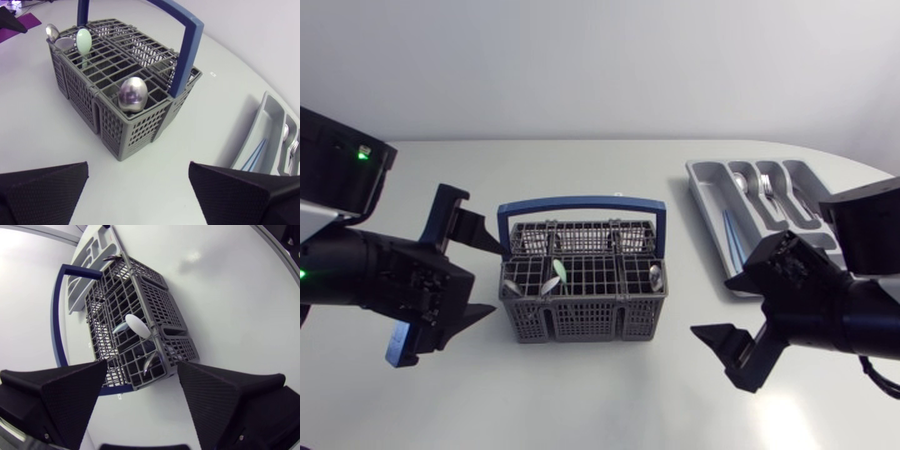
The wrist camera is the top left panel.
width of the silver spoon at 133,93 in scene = 3 centimetres
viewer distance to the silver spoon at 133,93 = 15 centimetres
